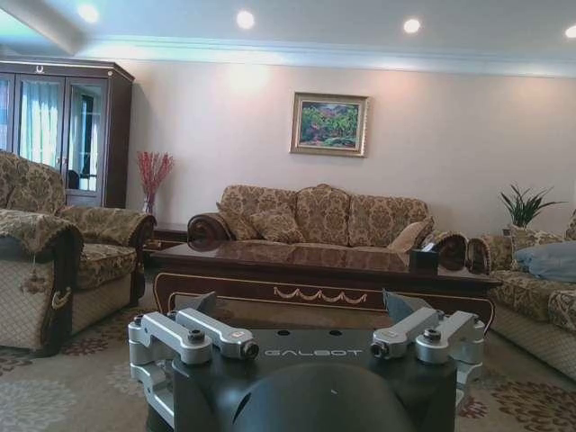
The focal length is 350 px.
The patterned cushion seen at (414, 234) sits 298.0cm from the camera.
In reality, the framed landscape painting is 76.7cm wide.
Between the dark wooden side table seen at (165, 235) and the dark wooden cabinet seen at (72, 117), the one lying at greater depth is the dark wooden cabinet.
